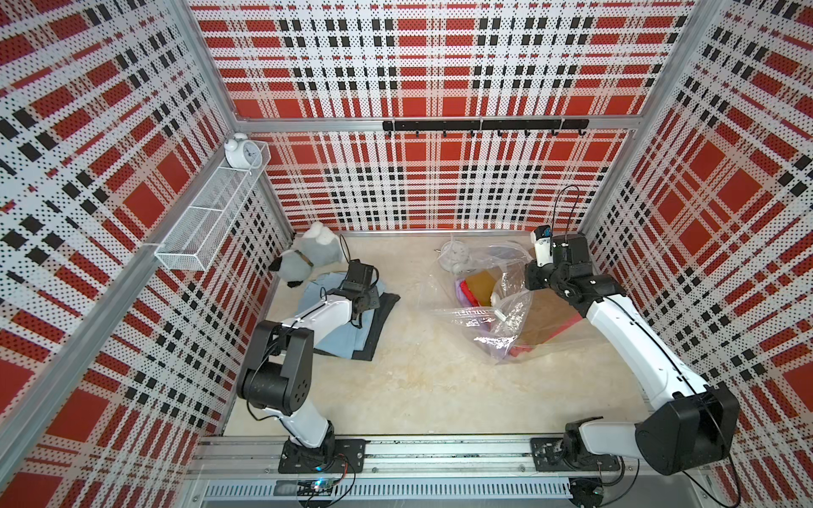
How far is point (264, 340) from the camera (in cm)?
48.4
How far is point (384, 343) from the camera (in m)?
0.94
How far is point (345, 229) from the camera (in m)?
1.29
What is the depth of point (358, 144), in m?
0.99
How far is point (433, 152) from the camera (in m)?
1.02
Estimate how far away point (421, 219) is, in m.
1.26
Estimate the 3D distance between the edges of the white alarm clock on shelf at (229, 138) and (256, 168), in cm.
9.1
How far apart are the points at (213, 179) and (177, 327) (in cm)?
36.7
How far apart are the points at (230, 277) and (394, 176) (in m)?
0.61
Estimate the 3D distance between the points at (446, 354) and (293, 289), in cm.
55.8
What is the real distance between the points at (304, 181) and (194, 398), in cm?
71.8
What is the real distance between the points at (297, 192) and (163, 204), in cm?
48.4
